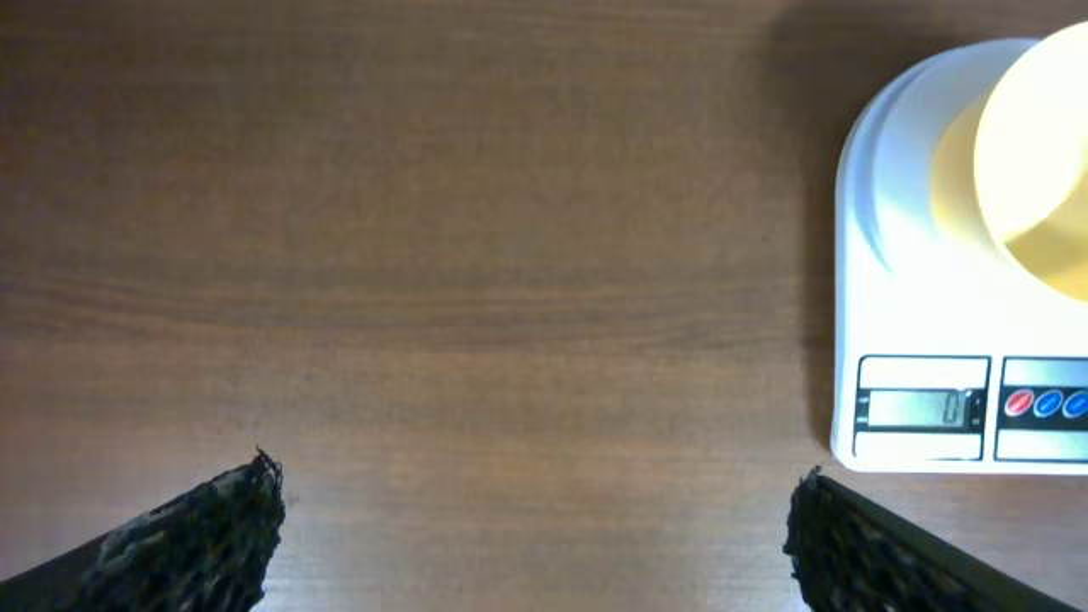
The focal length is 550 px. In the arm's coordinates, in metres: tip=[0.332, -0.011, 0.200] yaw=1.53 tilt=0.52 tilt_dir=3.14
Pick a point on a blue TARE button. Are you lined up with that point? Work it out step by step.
Blue TARE button: pixel (1048, 402)
Going straight down, the gripper lands at: (550, 391)
Offset right in the image ≈ 0.257 m
Offset up in the image ≈ -0.001 m
Image right, in the arm's axes = (cos(yaw), sin(yaw)) = (cos(1.53), sin(1.53)) = (0.041, 0.999)
Image up, in the arm's axes = (-sin(yaw), cos(yaw)) = (-0.999, 0.041)
Move = offset right * image right + offset up * image up = 0.257 * (0.041, 0.999) + (-0.001) * (-0.999, 0.041) = (0.012, 0.257) m
Target = tip + move = (0.332, -0.011) + (0.012, 0.257) = (0.344, 0.246) m
Length of the move = sqrt(0.012^2 + 0.257^2) = 0.257 m
Lined up (within 0.02 m)? 0.257 >= 0.02, so no
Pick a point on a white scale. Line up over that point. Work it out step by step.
White scale: pixel (961, 339)
Going straight down, the gripper lands at: (550, 391)
Offset right in the image ≈ 0.211 m
Offset up in the image ≈ 0.032 m
Image right, in the arm's axes = (cos(yaw), sin(yaw)) = (cos(1.53), sin(1.53)) = (0.041, 0.999)
Image up, in the arm's axes = (-sin(yaw), cos(yaw)) = (-0.999, 0.041)
Move = offset right * image right + offset up * image up = 0.211 * (0.041, 0.999) + 0.032 * (-0.999, 0.041) = (-0.023, 0.212) m
Target = tip + move = (0.332, -0.011) + (-0.023, 0.212) = (0.309, 0.201) m
Length of the move = sqrt((-0.023)^2 + 0.212^2) = 0.213 m
Lined up already (within 0.02 m)? 0.213 >= 0.02, so no
